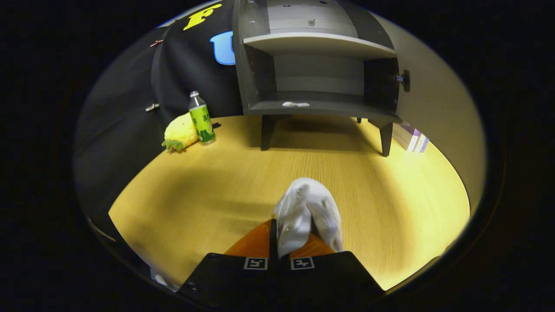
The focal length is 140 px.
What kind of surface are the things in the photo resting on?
A light wooden tabletop

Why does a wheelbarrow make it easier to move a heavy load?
It works as a lever on a wheel, so the wheel carries much of the weight and rolls it along.

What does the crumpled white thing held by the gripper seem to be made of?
It seems to be made of soft fabric.

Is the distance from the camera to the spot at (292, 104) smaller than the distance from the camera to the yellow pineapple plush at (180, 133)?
Yes

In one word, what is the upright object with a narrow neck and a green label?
Bottle

